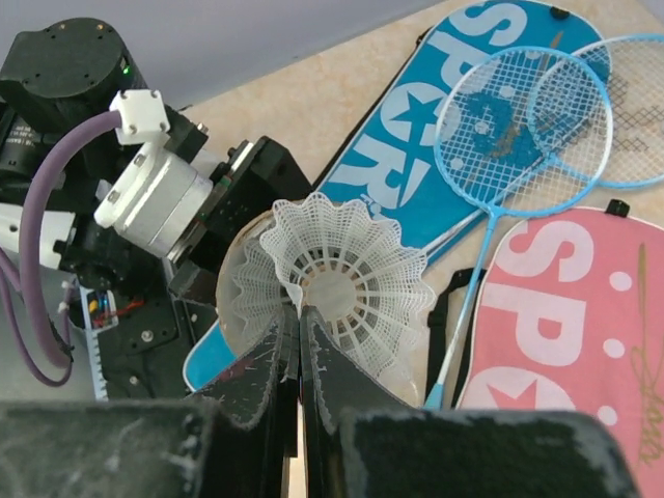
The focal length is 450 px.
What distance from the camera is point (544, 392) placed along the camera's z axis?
1.460 feet

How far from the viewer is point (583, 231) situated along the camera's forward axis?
1.656 ft

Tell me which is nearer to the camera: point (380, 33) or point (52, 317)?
point (52, 317)

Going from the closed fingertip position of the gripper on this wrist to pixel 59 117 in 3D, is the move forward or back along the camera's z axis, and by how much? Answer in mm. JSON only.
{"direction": "forward", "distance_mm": 83}

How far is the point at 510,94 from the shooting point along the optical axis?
59.1cm

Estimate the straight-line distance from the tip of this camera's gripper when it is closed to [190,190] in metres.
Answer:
0.079

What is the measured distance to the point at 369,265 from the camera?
0.520 feet

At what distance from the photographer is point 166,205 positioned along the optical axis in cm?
18.6

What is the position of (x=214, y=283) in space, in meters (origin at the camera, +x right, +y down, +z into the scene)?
(-0.064, 0.019, 0.241)

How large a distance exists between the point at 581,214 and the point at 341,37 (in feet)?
1.586

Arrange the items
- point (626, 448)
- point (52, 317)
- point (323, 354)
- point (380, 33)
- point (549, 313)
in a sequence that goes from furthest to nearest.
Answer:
point (380, 33), point (52, 317), point (549, 313), point (626, 448), point (323, 354)

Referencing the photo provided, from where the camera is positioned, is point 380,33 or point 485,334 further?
point 380,33

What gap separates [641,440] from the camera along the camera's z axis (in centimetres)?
42.0

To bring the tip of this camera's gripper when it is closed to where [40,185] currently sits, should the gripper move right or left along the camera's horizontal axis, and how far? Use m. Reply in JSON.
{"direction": "left", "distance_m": 0.102}

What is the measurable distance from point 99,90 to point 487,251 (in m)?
0.436

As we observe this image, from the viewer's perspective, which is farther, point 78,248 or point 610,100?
point 610,100

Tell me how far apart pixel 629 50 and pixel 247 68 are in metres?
0.556

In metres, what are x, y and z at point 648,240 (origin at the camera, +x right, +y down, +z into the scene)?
(0.338, -0.009, 0.491)

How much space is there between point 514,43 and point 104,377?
2.260 ft

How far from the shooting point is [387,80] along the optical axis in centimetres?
65.6

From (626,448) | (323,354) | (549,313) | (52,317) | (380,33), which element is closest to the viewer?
(323,354)

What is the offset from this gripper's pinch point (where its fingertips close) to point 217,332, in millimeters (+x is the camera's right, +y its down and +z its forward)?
(-122, 75, 364)

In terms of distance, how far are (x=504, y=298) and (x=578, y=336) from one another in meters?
0.078

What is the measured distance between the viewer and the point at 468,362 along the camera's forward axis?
0.479 metres

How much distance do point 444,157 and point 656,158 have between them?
0.812 ft

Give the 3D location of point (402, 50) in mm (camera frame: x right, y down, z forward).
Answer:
(104, -297, 676)

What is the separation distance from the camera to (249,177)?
0.804 feet
